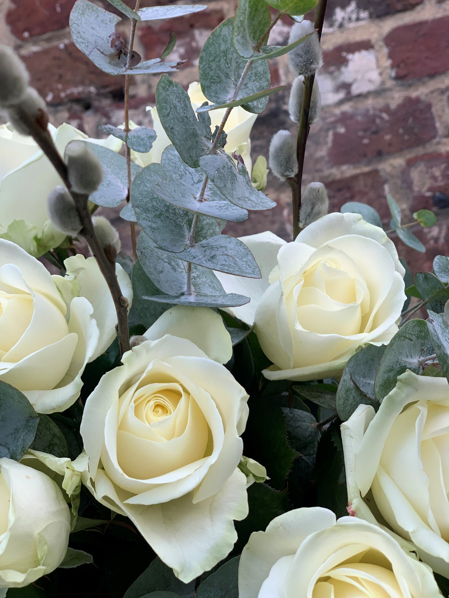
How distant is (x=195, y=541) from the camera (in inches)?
9.0

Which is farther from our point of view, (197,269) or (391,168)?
(391,168)

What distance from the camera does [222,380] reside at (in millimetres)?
244

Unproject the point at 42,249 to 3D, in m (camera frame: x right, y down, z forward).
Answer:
(-0.13, -0.04, 0.37)

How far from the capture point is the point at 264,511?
28 cm

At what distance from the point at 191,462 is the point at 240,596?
6cm

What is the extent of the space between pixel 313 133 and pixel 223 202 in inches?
27.3

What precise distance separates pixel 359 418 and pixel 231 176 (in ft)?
0.44

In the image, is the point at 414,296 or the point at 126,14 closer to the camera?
the point at 126,14

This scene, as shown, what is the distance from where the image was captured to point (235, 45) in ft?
0.76

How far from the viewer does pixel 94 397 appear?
0.23 metres

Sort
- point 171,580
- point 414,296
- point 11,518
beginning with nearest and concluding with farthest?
1. point 11,518
2. point 171,580
3. point 414,296

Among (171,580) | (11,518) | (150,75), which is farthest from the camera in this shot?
(150,75)

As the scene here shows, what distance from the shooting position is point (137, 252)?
29 cm

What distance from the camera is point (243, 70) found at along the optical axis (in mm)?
268

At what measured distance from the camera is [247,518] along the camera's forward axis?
28 cm

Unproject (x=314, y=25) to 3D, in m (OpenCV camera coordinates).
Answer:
(0.05, -0.15, 0.28)

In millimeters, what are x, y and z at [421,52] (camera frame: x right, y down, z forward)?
(322, -402, 824)

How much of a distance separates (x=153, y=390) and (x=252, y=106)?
0.17 metres

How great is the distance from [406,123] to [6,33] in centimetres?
69

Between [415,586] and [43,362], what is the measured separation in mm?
205

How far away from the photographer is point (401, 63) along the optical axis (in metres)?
0.84

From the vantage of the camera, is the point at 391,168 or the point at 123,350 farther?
the point at 391,168
